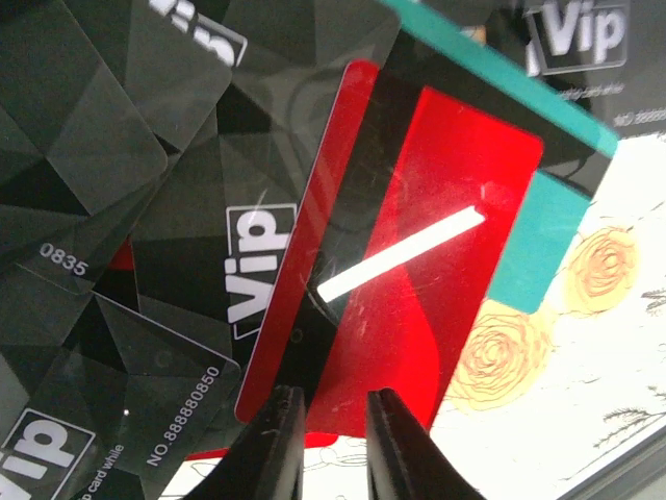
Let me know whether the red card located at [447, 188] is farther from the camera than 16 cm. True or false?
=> false
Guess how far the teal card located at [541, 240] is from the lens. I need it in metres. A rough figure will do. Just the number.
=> 0.12
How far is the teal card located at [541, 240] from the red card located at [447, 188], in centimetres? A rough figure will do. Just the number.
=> 3
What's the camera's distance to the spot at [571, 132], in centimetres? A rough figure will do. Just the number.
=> 12
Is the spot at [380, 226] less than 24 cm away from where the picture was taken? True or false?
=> true
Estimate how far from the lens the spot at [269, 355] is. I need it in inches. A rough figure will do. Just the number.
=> 4
